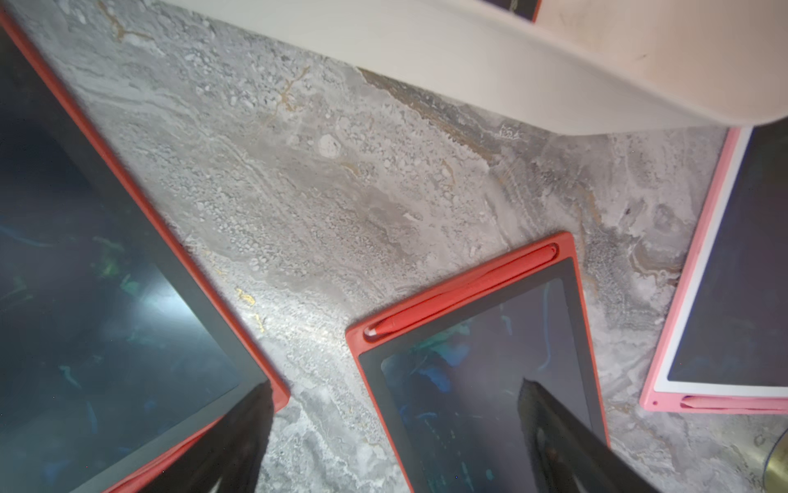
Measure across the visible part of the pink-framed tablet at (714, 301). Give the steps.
True size ≈ 17.6 cm
Endpoints: (714, 175), (714, 413)
Size in the image = 413 - 175 = 238 px
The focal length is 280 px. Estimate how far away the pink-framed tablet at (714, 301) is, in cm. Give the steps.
Distance = focal length * true size / size in the image = 280 * 17.6 / 238 = 20.7 cm
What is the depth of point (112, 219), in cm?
12.1
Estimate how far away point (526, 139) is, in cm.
15.3
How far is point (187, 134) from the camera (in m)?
0.123
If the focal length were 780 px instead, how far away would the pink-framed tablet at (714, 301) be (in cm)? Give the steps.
Distance = focal length * true size / size in the image = 780 * 17.6 / 238 = 57.7 cm
